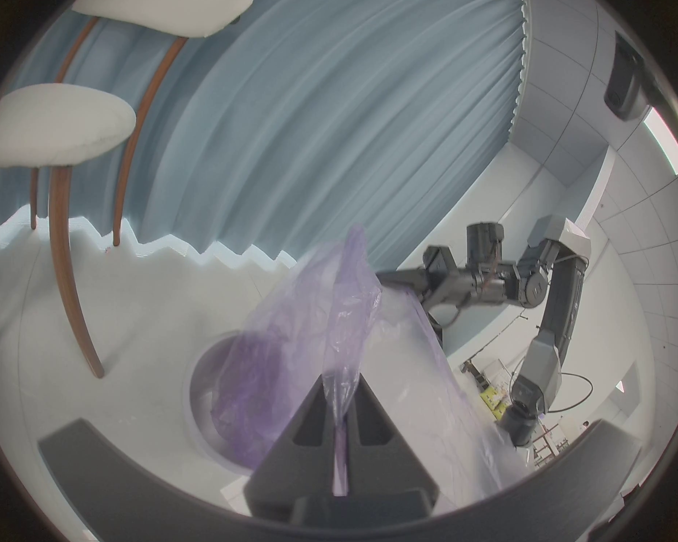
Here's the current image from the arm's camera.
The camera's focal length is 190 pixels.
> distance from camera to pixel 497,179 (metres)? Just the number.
1.89
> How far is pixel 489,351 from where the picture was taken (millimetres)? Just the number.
2039
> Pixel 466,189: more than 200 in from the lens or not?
no
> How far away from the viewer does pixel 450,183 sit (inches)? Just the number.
64
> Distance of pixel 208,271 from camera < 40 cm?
no
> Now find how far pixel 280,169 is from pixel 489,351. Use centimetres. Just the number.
307
